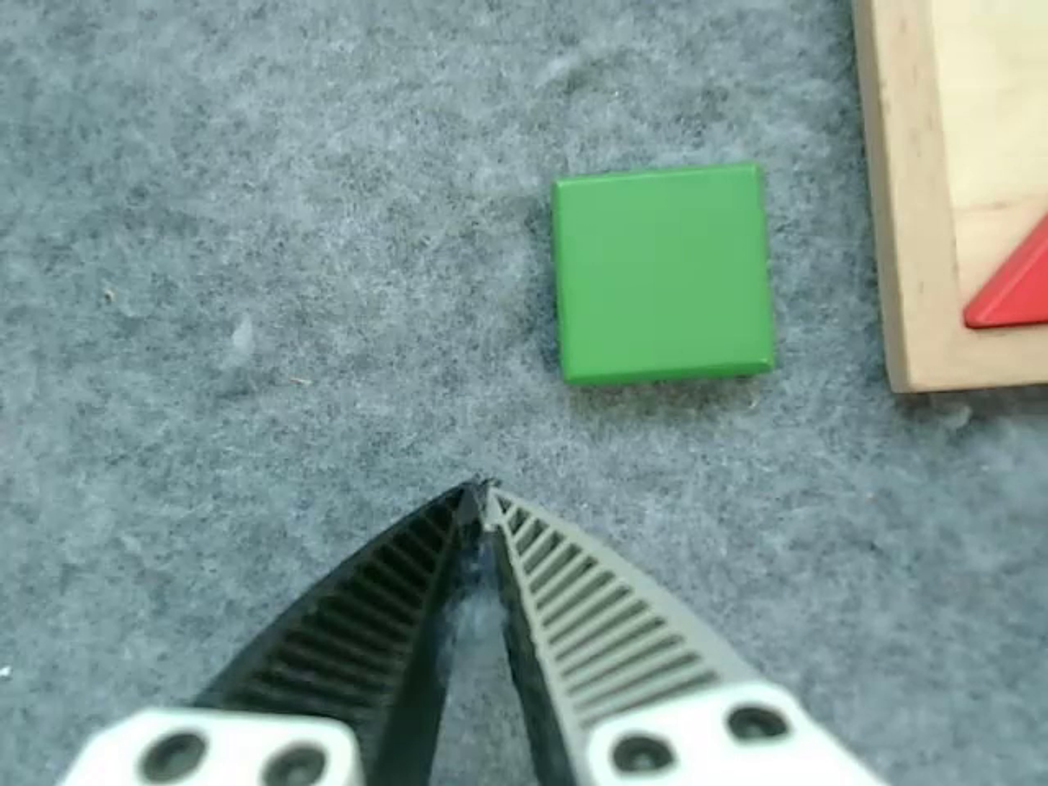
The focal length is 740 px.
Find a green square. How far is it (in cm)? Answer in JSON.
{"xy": [664, 293], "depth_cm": 12.2}
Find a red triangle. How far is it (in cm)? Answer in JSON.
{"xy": [1012, 298], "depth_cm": 11.6}
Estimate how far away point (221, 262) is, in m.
0.140
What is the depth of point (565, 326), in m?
0.123
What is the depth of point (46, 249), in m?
0.144
